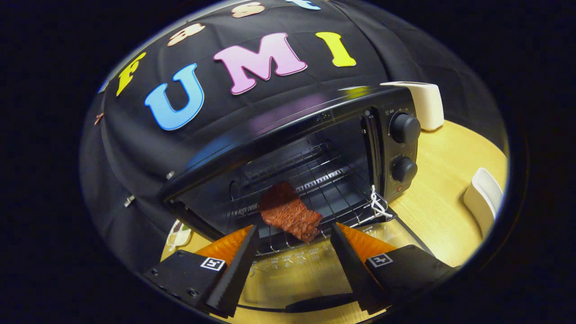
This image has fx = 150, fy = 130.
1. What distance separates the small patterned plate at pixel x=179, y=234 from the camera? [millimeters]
Around 310 mm
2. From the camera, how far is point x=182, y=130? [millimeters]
Around 514 mm
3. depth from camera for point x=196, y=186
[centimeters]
Around 12 cm
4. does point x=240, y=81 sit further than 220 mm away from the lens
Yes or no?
Yes
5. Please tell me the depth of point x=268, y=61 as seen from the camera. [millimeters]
Around 472 mm
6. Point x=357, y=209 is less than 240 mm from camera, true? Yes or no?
Yes
